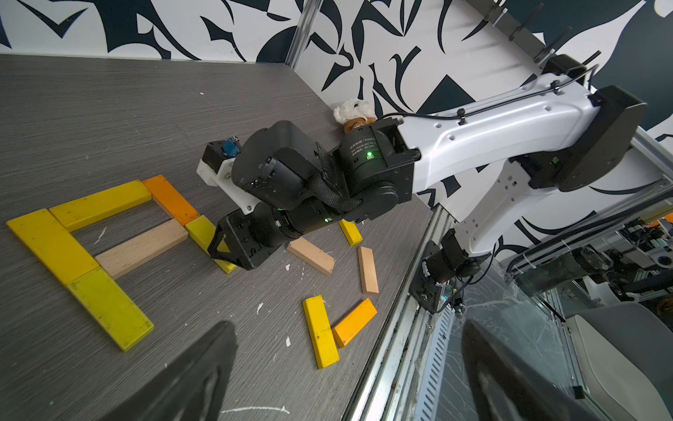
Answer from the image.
Looking through the camera, the yellow-green block near <200, 229> is about 33.9 centimeters away.
Looking through the camera, point <308, 168> is about 20.5 centimeters away.
Looking through the camera, point <268, 65> is about 77.9 centimeters away.
Looking through the camera, point <438, 193> is about 84.1 centimeters away.
Looking through the camera, point <532, 311> is about 73.5 centimeters away.
Looking through the camera, point <248, 386> is about 28.1 centimeters away.
Of the two, point <205, 392> and point <403, 318>, the one nearest the camera is point <205, 392>.
Going straight from the yellow-green block near <200, 229> to point <205, 392> covers 30.4 centimeters.
